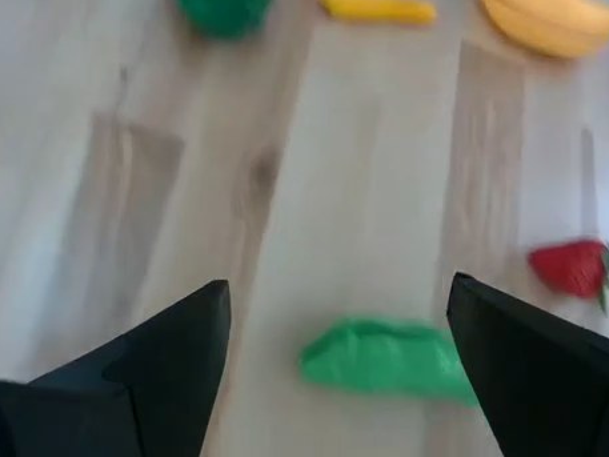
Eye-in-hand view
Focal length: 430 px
Query: If the gripper moves 7cm in the direction it points, is it still short of the small red strawberry at (573, 264), or not?
Result: yep
Query: Identify whether the small red strawberry at (573, 264) is left or right of the gripper in the image. Answer in a sentence.
Result: With the gripper as reference, the small red strawberry at (573, 264) sits to the right.
